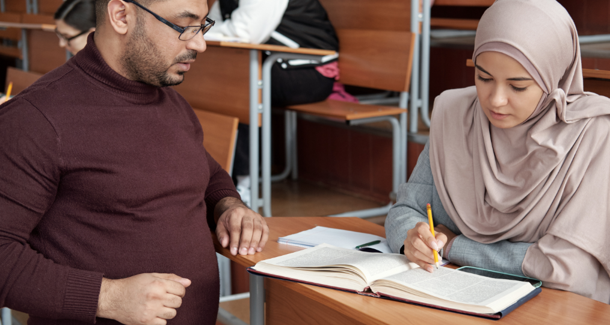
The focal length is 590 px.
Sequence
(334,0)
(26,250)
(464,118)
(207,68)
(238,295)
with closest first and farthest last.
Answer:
(26,250) < (464,118) < (238,295) < (207,68) < (334,0)

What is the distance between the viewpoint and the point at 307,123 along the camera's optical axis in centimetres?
366

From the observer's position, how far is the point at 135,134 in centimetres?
122

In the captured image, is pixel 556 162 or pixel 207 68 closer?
pixel 556 162

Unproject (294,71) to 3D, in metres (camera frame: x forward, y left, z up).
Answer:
(2.85, 0.05, 0.44)

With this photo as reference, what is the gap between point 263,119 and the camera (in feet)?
8.43

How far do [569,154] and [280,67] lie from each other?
5.93ft

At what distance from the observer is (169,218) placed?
49.4 inches

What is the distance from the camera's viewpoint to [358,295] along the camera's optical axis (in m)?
1.04

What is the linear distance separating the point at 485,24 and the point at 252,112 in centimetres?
143

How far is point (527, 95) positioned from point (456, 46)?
1.96m

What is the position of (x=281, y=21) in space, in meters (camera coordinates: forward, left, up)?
(3.03, 0.12, 0.72)

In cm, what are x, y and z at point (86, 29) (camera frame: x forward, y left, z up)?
(300, 110, 67)

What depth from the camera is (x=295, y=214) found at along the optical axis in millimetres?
2890

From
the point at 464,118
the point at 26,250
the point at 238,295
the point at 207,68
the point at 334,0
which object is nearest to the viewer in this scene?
the point at 26,250

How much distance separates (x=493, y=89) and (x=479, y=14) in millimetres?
2876

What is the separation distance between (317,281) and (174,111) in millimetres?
554

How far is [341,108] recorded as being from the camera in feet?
9.43

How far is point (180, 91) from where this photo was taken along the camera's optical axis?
2910 mm

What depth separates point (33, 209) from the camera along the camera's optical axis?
1066mm

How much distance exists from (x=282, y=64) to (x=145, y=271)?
175 cm

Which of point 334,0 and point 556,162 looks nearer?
point 556,162
